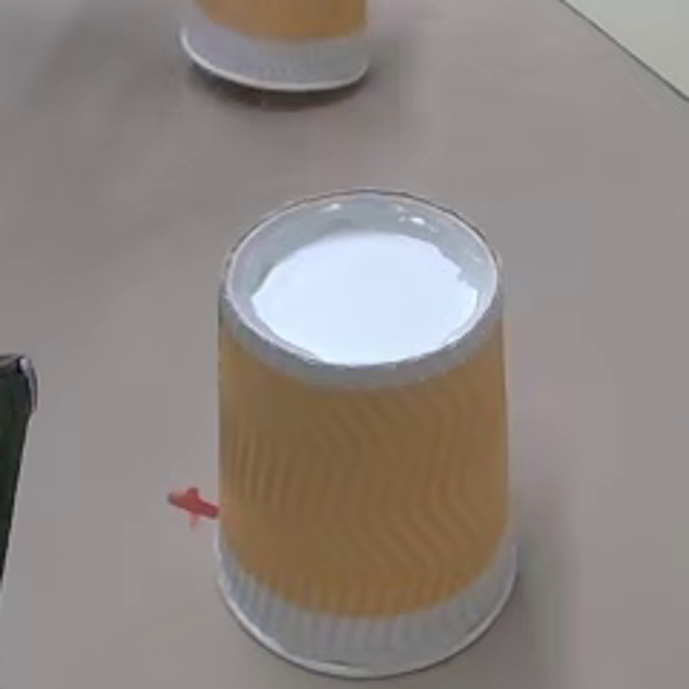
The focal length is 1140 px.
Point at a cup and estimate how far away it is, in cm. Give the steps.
Location: (368, 555)
Edges: (367, 190), (367, 676)
Span in pixels = 676 - 190 = 486 px
Real span ≈ 10.1 cm
Depth = focal length * real span / span in pixels = 1140 * 10.1 / 486 = 23.7 cm
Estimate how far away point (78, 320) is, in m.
0.324
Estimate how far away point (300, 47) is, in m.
0.400
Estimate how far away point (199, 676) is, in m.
0.243
